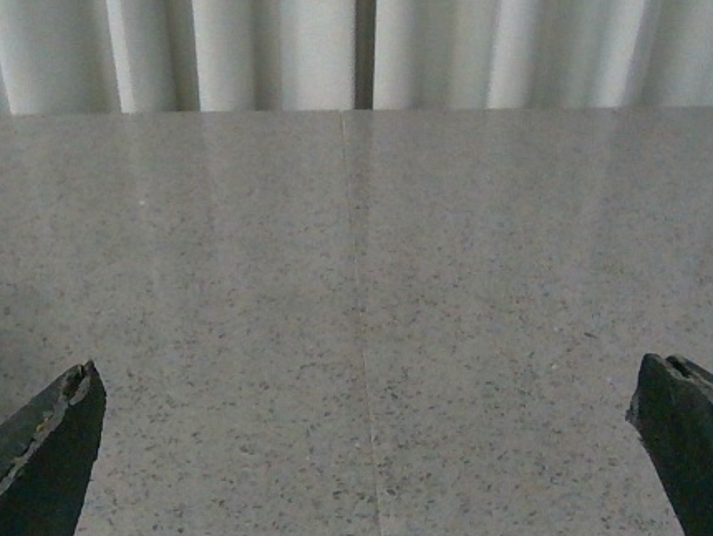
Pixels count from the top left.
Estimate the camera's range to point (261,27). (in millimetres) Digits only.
650
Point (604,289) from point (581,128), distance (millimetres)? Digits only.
270
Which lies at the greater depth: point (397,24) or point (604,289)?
point (397,24)
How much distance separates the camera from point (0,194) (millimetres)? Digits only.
488
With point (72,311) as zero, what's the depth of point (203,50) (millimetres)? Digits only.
268
